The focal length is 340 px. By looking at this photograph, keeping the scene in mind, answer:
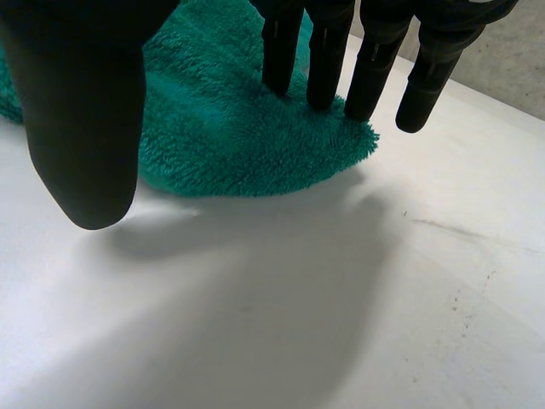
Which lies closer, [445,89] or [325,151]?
[325,151]

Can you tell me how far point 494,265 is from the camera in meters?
0.17

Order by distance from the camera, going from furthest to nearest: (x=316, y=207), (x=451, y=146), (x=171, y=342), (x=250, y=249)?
(x=451, y=146), (x=316, y=207), (x=250, y=249), (x=171, y=342)

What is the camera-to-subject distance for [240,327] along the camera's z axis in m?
0.11

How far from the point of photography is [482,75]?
22.38 inches

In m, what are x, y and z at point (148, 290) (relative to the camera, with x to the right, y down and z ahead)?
(-0.040, 0.029, 0.110)

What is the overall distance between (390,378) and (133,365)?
0.258 feet

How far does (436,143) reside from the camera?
0.943 feet

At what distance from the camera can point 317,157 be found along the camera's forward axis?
0.581 ft

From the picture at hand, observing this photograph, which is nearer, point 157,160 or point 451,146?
point 157,160

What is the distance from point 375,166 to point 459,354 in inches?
5.04

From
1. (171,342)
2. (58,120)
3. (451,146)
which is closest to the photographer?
(58,120)

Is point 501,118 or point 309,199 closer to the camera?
point 309,199

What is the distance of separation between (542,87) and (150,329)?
2.183 feet

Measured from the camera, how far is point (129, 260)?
116 mm

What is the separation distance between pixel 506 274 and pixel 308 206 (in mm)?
105

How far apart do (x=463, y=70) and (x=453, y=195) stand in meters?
0.48

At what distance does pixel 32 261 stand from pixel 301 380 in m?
0.09

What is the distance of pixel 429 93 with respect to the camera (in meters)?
0.13

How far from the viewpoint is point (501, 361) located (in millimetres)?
124

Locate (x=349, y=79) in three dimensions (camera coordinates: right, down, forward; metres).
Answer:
(0.090, -0.138, 0.378)

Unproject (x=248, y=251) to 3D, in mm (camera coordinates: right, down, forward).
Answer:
(-8, 20, 133)

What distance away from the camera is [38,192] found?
13.0 centimetres
